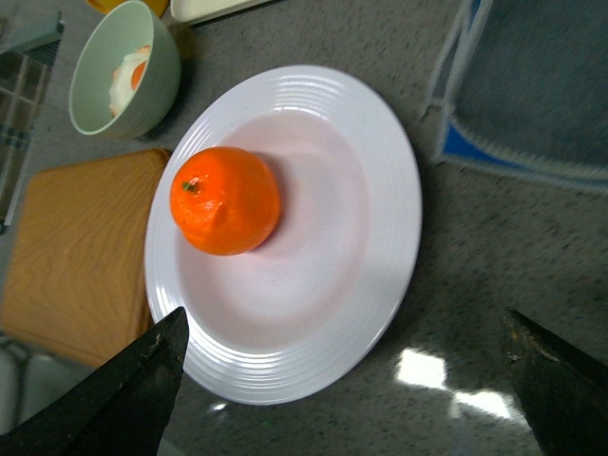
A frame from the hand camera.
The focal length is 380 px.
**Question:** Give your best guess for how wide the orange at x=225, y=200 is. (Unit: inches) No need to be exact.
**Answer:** 3

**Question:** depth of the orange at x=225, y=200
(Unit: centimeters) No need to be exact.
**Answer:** 23

